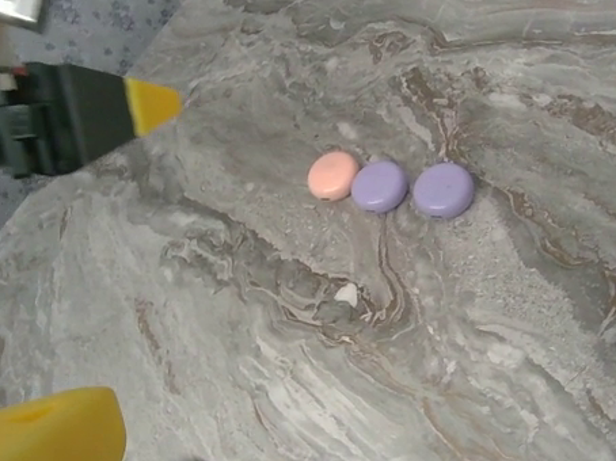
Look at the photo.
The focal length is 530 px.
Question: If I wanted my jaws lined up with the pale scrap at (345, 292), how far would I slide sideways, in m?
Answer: From here, 0.025 m to the left.

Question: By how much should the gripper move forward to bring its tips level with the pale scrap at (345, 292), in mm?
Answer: Estimated 288 mm.

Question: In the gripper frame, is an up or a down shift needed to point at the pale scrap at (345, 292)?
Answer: It's down.

